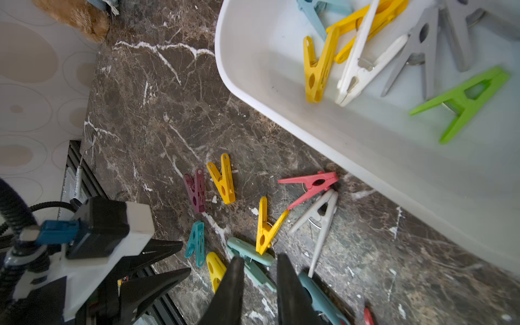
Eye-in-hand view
What offset, measured in the gripper's frame, separates the fingertips from the grey peg located at column 421, row 45? Answer in a sentence. -> Go 11.0 cm right, 9.8 cm up and 8.2 cm forward.
Are my finger tips less than 21 cm off from the red clothespin located at column 318, row 183? Answer yes or no. -> Yes.
